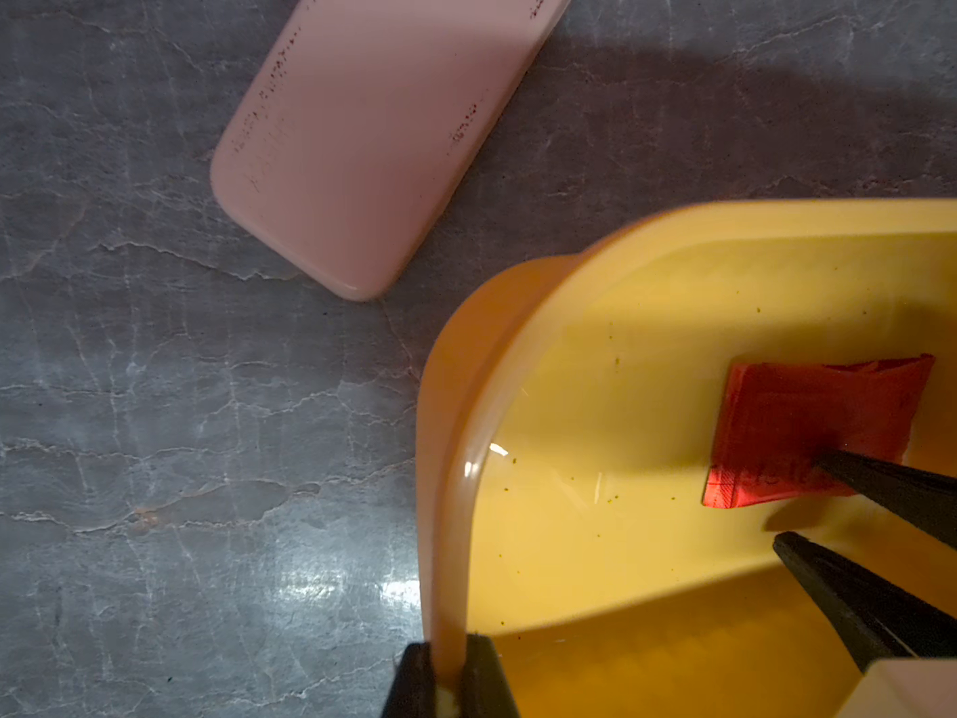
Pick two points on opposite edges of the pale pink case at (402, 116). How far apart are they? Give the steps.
Actual size ~ 6.9 cm
Edges: (278, 41), (471, 158)
Apparent size = sqrt((471 - 278)**2 + (158 - 41)**2) = 226 px
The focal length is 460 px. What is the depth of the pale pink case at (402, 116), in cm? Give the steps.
Depth = focal length * actual size / apparent size = 460 * 6.9 / 226 = 14.0 cm
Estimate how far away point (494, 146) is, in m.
0.180
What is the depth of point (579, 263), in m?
0.068
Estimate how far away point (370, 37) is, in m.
0.145
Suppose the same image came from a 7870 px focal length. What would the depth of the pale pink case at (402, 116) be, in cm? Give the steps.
Depth = focal length * actual size / apparent size = 7870 * 6.9 / 226 = 240.3 cm
